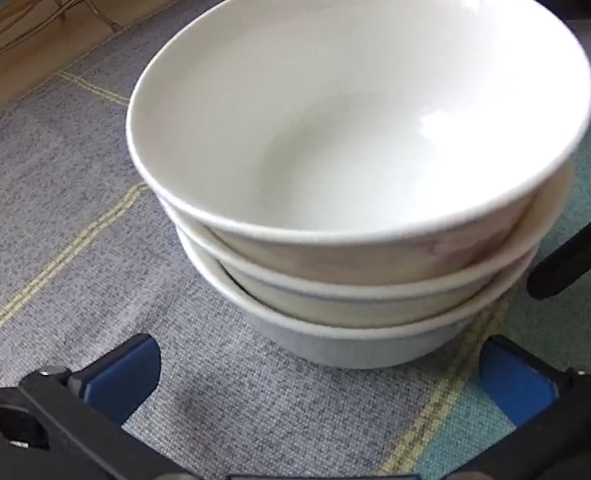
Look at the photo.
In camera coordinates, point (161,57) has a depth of 12.9 centimeters.
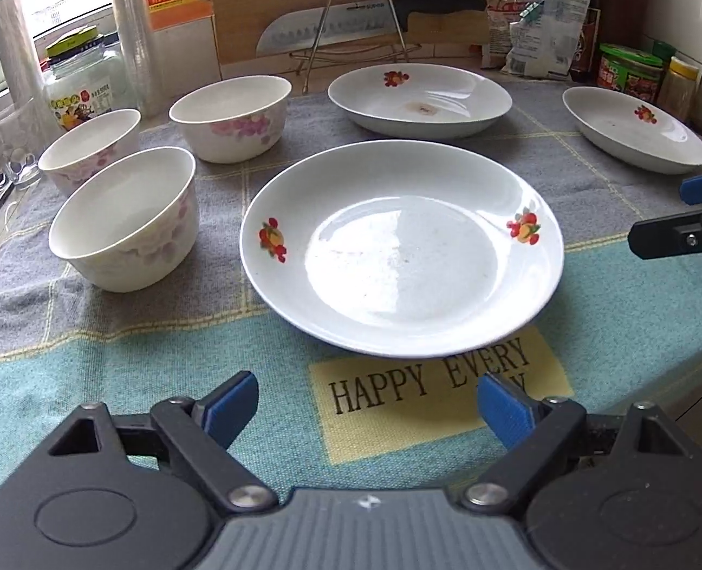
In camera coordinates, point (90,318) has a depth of 20.8 centimeters.
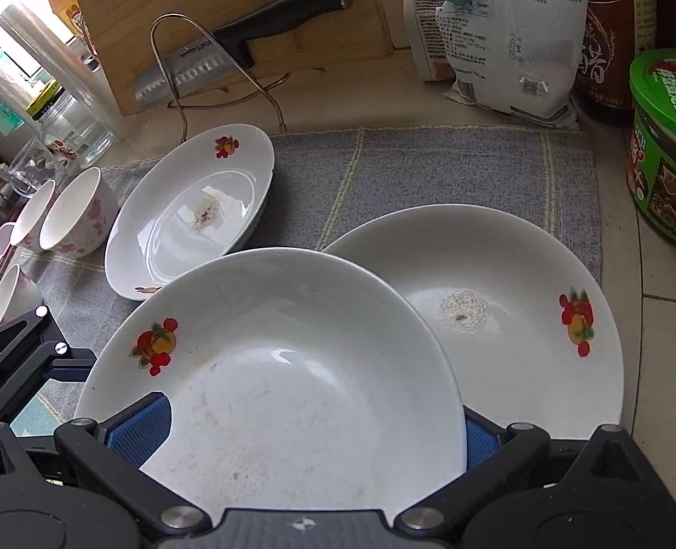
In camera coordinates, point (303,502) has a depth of 12.9 centimeters.
